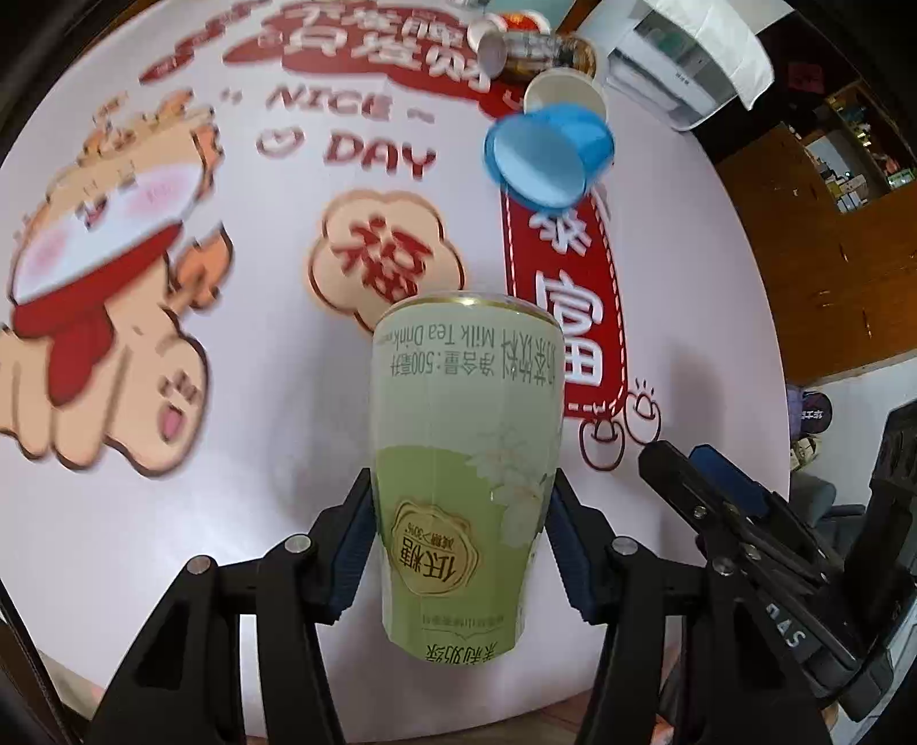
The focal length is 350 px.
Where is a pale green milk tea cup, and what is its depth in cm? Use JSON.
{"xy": [464, 458], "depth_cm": 7.7}
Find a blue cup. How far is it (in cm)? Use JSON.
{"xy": [545, 160], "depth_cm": 18.1}
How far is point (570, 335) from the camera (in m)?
0.206
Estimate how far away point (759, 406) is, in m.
0.322
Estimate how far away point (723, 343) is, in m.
0.297
